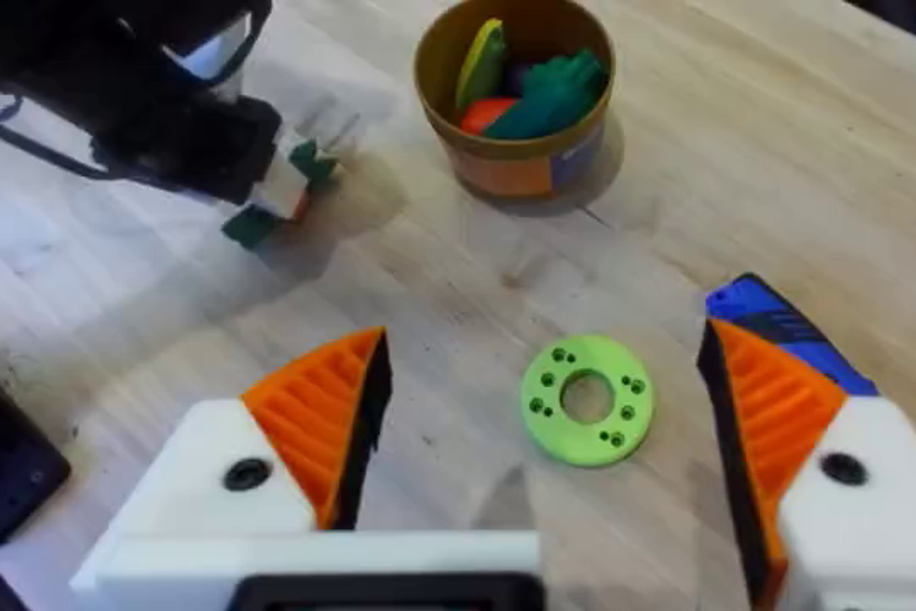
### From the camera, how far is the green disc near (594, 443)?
about 41 centimeters

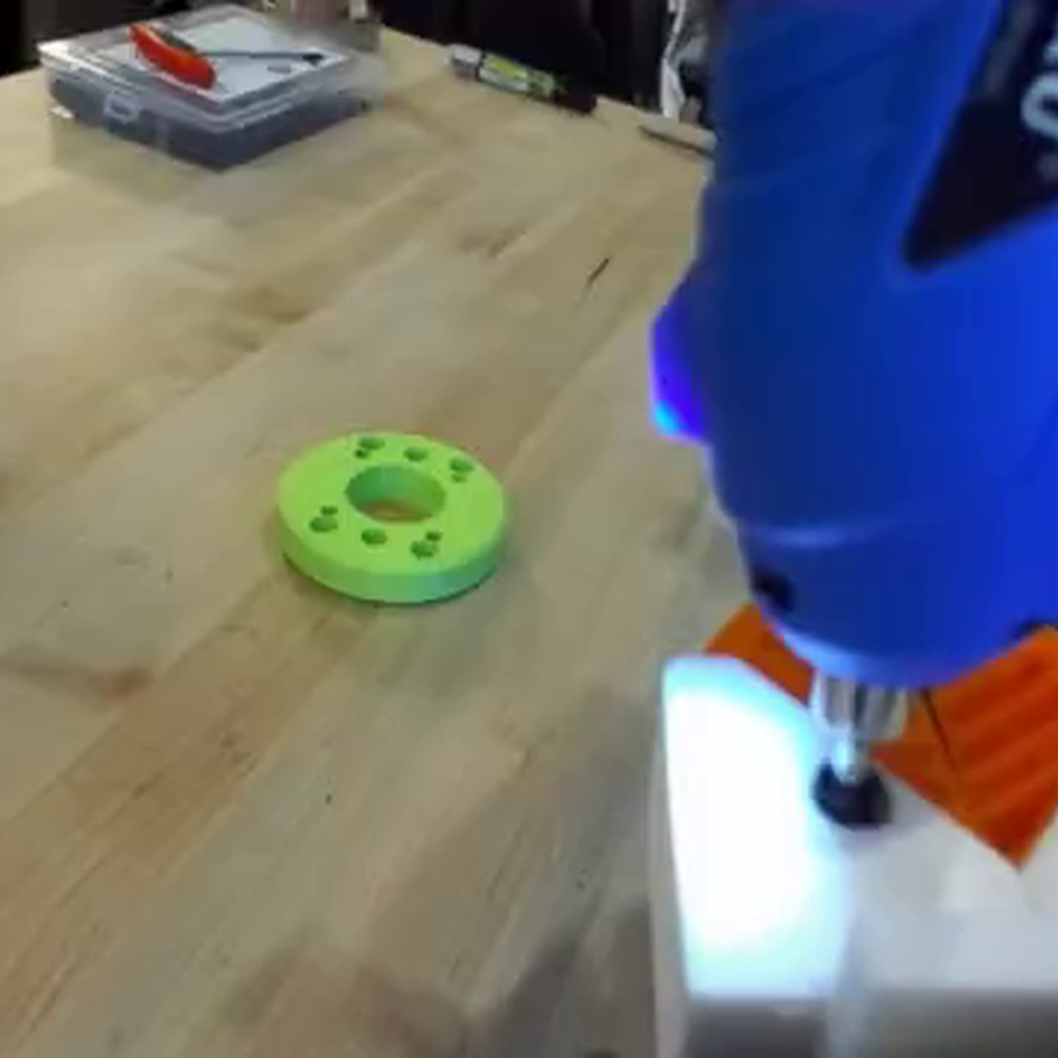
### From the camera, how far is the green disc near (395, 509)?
about 43 centimeters

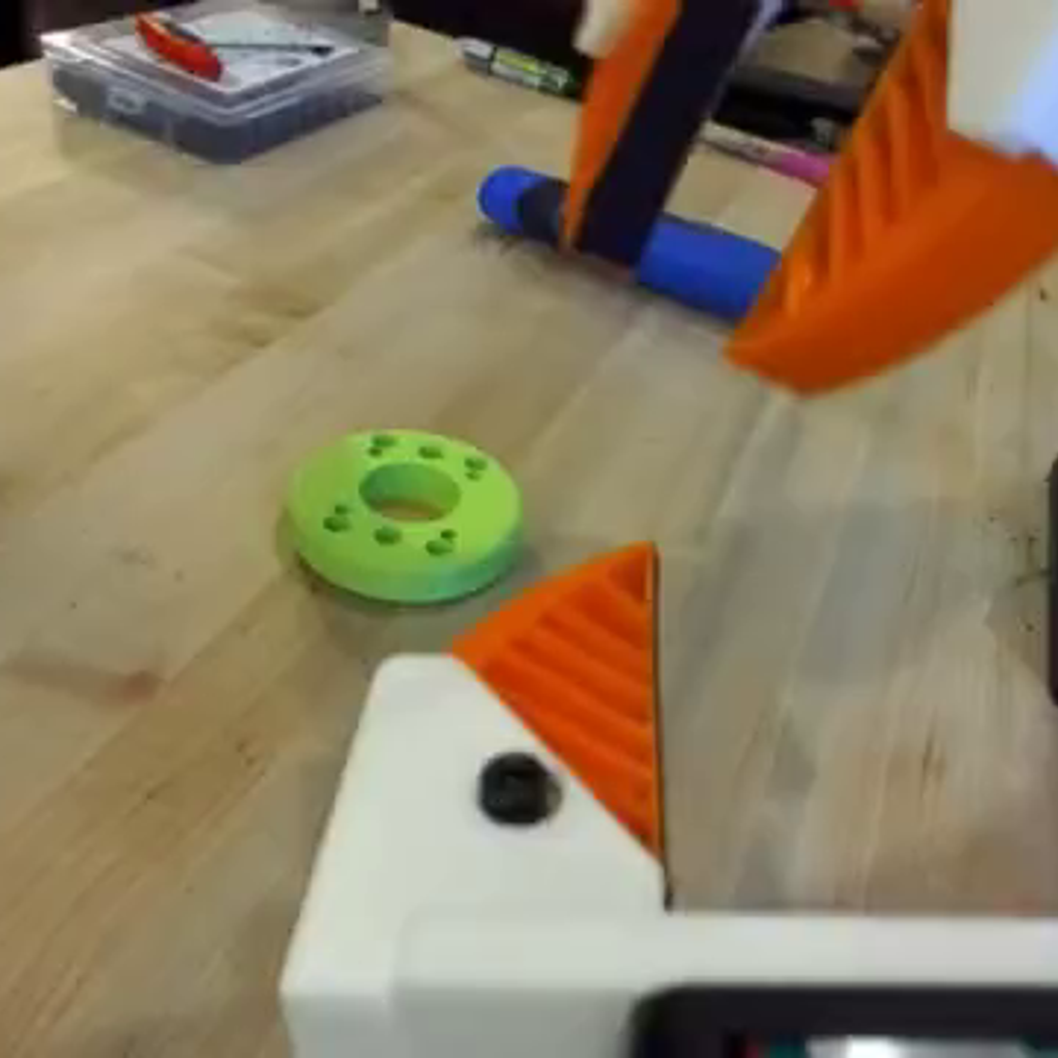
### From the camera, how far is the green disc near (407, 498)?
about 43 centimeters

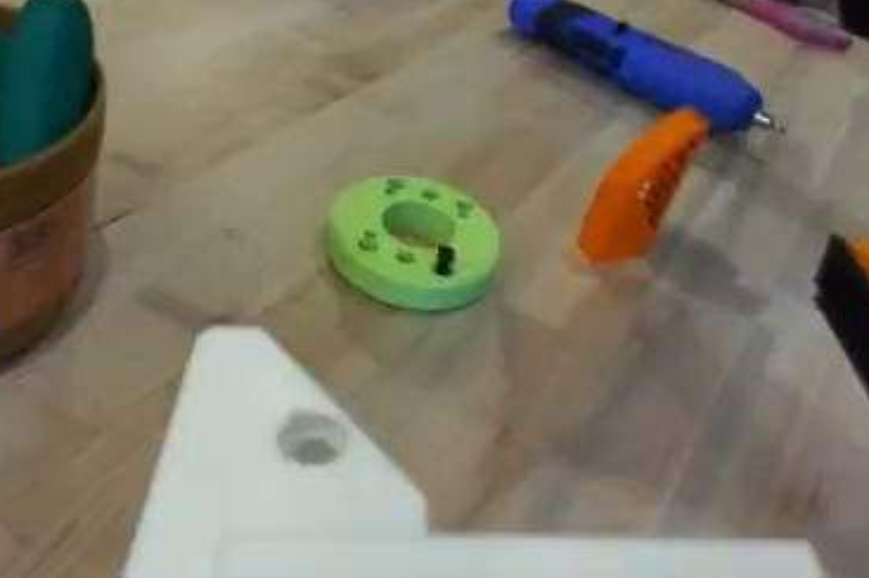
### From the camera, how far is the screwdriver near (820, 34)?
about 83 centimeters

